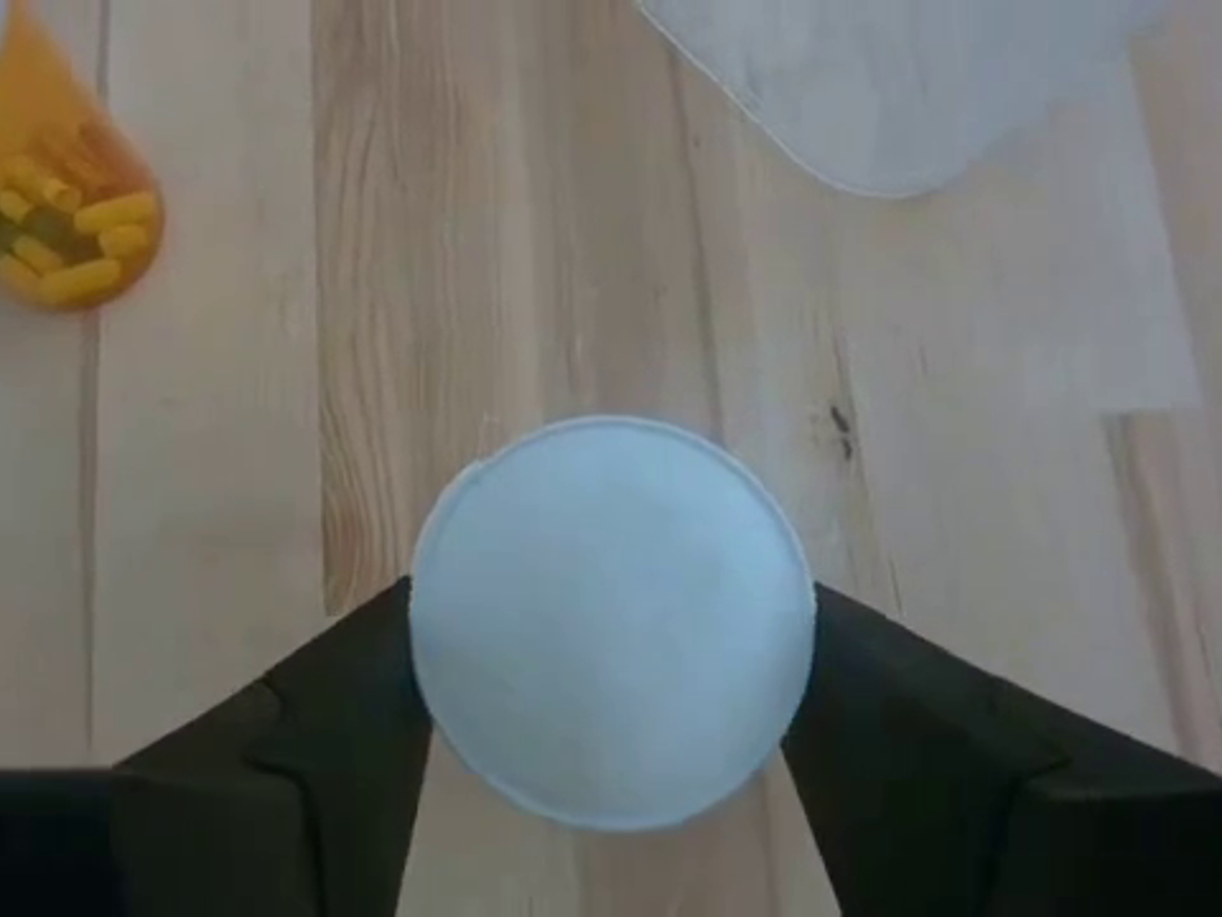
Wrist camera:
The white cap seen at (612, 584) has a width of 4.4 cm.
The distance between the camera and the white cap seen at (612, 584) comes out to 9.1 cm.
